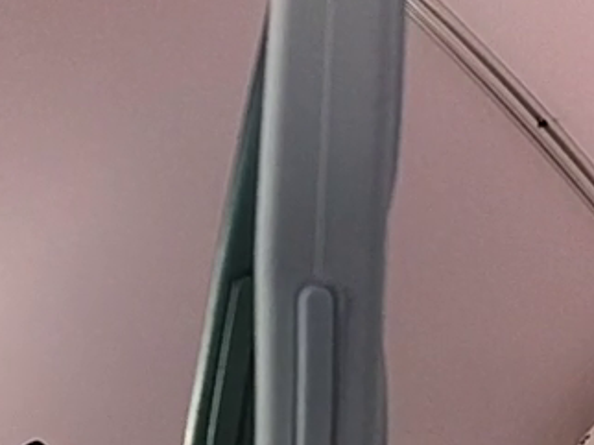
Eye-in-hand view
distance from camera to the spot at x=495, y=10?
roughly 66.0 centimetres
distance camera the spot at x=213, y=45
roughly 71.1 centimetres
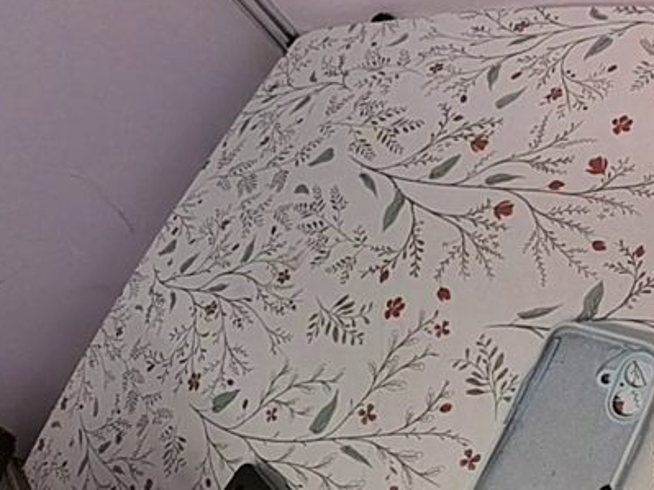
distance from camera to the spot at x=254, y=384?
roughly 44.1 centimetres
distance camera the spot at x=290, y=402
roughly 40.8 centimetres
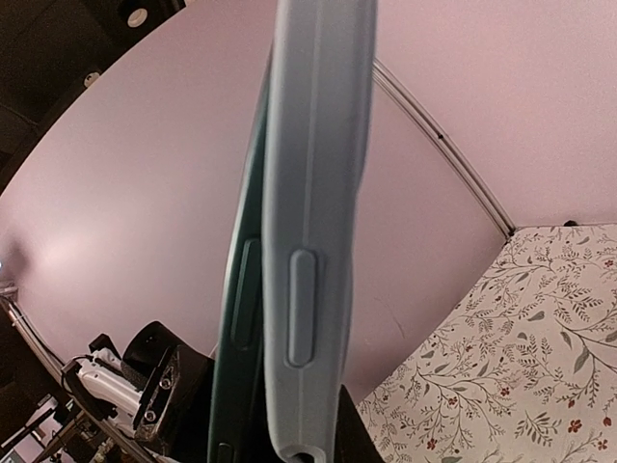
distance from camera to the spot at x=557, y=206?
roughly 52.1 centimetres
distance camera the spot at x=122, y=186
roughly 62.2 centimetres
